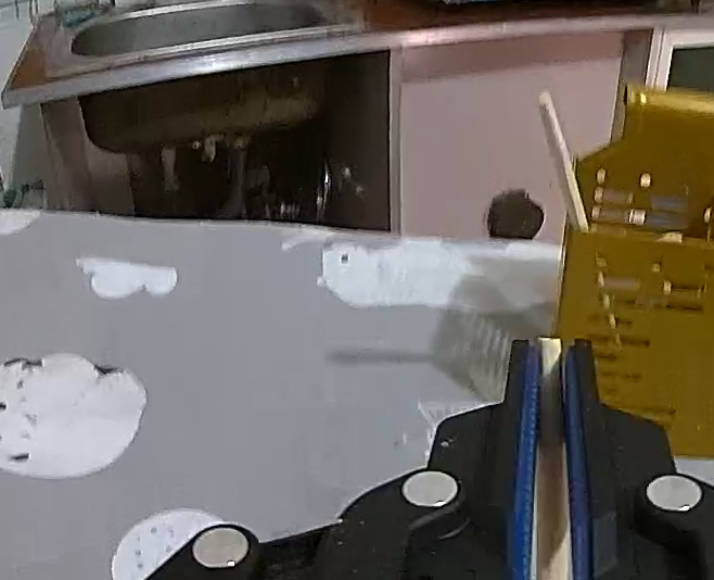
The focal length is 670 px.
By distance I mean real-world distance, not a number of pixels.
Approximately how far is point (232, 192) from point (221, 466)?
1050mm

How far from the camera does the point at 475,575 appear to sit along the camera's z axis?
6.8cm

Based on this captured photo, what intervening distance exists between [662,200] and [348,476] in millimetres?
209

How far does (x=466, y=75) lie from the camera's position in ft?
3.717

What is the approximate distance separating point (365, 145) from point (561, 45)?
0.426 m

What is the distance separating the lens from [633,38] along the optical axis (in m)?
1.224

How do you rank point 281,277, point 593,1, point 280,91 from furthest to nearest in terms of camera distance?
point 593,1, point 280,91, point 281,277

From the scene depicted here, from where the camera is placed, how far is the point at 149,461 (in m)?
0.329

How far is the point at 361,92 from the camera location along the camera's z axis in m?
1.153

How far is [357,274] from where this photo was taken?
44.6 cm

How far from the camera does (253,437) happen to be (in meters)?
0.343

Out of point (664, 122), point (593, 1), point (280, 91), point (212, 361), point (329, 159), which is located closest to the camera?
point (664, 122)

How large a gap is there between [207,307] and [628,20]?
1074mm

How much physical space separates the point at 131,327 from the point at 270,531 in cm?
17.7

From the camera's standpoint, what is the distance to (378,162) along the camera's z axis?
1.186m

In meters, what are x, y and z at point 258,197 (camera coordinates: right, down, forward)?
(-0.232, -0.207, 1.543)

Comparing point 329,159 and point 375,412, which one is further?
point 329,159

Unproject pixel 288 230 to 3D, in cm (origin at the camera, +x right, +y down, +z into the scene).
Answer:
(-5.2, -4.2, 49.8)

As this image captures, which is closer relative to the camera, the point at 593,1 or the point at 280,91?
the point at 280,91

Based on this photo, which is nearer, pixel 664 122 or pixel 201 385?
pixel 664 122

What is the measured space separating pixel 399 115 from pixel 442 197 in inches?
8.79

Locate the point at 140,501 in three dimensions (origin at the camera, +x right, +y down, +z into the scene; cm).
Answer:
(-11.1, 10.4, 30.9)

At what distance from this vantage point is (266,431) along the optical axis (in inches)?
13.59
